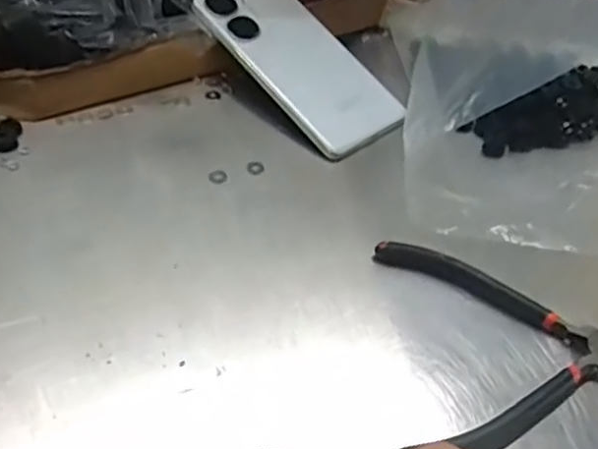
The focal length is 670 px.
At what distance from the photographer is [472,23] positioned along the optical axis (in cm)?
51.8

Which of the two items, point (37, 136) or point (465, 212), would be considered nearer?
point (465, 212)

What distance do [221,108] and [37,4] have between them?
0.145m

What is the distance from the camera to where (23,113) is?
448 mm

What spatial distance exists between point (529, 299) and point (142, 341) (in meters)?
0.204

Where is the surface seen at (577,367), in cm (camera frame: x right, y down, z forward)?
(13.7, 7.1, 32.7)

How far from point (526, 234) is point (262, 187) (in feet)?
0.526

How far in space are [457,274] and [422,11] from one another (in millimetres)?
253

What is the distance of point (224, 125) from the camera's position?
45.8cm

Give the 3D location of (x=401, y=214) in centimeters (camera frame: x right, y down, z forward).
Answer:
(6.1, -0.6, 39.8)

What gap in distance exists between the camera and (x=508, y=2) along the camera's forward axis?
50.4 cm

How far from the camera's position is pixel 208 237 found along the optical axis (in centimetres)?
38.6

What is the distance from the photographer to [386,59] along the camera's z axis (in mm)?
523

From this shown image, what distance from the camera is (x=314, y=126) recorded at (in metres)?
0.450

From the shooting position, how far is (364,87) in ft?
1.547

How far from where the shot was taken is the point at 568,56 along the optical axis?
0.520 metres

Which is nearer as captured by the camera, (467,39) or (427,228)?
(427,228)

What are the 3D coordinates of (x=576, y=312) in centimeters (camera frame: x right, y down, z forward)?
(14.9, 4.8, 35.7)

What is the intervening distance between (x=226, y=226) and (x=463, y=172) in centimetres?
15.8

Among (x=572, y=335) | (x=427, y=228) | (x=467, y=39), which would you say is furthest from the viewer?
(x=467, y=39)

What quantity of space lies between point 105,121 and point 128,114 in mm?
16

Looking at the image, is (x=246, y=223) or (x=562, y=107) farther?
(x=562, y=107)

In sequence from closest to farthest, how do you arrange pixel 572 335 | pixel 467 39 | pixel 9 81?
pixel 572 335 → pixel 9 81 → pixel 467 39
